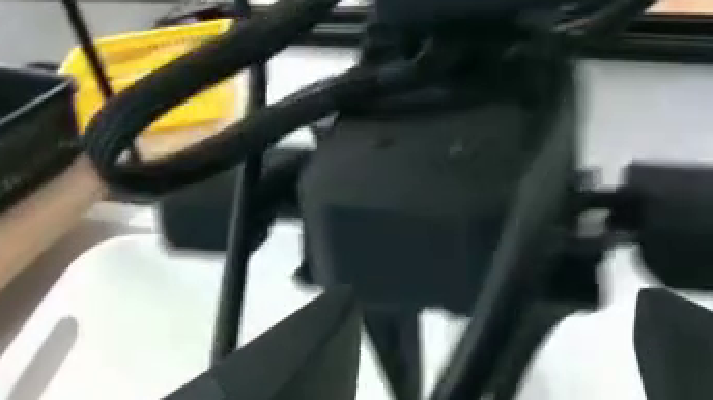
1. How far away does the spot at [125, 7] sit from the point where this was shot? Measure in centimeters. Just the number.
337.8
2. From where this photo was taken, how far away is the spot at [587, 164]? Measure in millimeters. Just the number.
481
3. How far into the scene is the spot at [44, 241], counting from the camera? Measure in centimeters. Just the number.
46.8
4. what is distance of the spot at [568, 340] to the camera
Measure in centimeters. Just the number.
35.9
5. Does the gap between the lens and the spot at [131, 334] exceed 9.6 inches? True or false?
true
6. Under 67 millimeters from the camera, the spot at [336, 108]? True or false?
false
